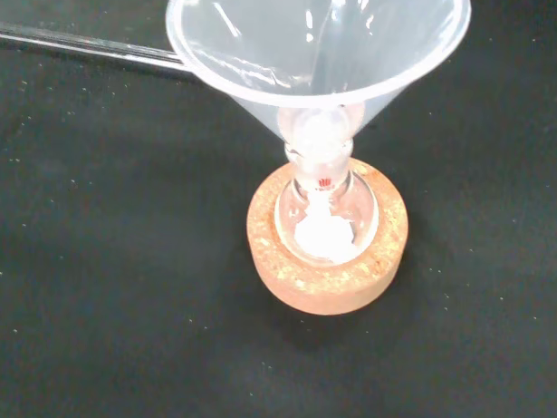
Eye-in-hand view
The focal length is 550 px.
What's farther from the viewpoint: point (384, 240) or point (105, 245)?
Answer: Point (105, 245) is the more distant one.
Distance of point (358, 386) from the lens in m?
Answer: Around 0.260 meters.
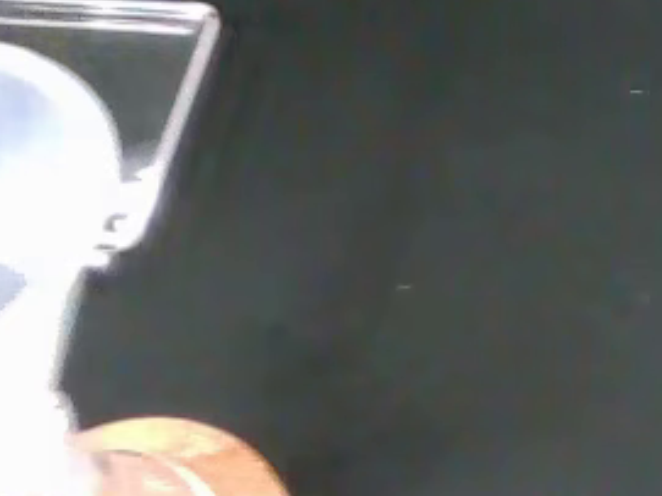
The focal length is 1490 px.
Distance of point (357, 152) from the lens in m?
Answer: Around 0.447 meters.
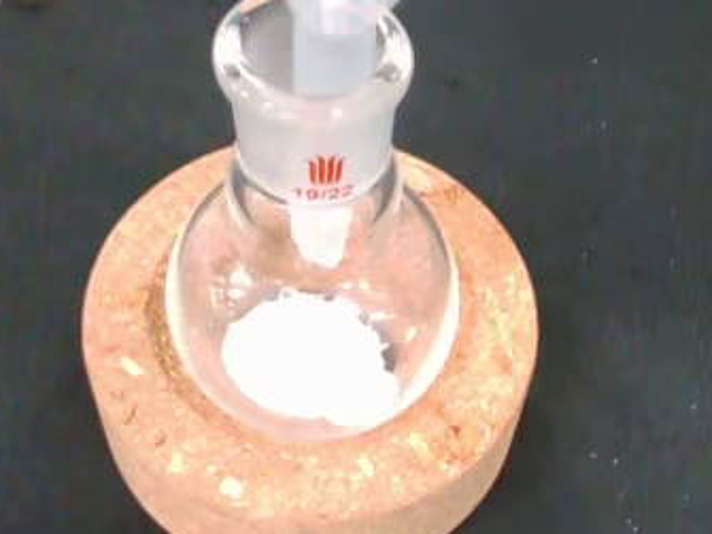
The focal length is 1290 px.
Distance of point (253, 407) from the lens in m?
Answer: Around 0.215 meters.
